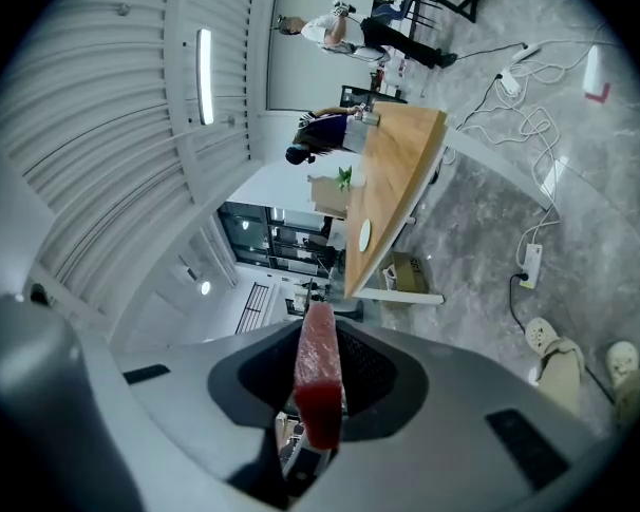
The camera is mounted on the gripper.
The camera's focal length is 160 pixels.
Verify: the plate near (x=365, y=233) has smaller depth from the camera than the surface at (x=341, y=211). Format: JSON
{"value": true}
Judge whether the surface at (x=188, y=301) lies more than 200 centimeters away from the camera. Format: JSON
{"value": true}
